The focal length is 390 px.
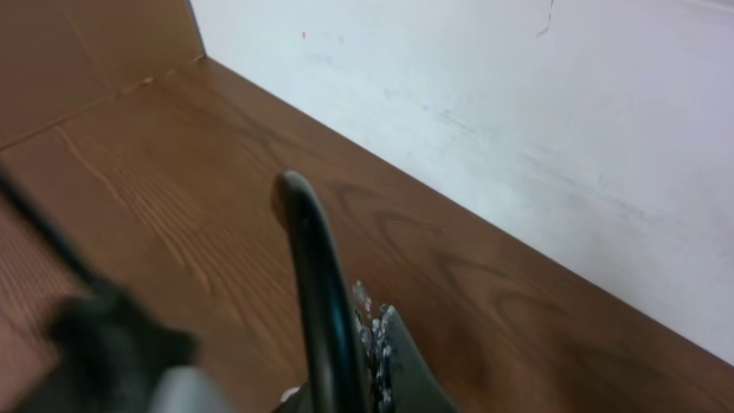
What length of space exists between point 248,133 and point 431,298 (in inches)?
17.92

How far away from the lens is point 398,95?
56.5 cm

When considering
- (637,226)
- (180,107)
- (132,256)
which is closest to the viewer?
(637,226)

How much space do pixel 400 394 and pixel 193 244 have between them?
22.22 inches

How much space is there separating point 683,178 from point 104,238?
733mm

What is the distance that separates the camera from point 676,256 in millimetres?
432

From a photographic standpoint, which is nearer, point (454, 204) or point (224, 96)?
point (454, 204)

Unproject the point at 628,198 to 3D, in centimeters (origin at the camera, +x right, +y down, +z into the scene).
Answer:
(29.1, -0.9, 42.9)

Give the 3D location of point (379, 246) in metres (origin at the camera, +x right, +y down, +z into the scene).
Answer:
(0.018, 0.059, 0.565)

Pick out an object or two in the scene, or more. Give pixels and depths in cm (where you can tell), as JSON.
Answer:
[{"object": "white wall", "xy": [521, 113], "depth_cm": 45.1}, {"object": "black cable", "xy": [313, 266]}]

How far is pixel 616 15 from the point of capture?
1.099 ft

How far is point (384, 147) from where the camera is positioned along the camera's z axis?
2.173ft

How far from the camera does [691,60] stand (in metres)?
0.320

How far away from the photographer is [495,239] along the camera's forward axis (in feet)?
1.891

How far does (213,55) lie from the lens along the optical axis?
0.867m

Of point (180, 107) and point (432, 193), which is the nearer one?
point (432, 193)

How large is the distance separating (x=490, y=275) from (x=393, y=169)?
240 millimetres

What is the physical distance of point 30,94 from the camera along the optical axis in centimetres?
67.7
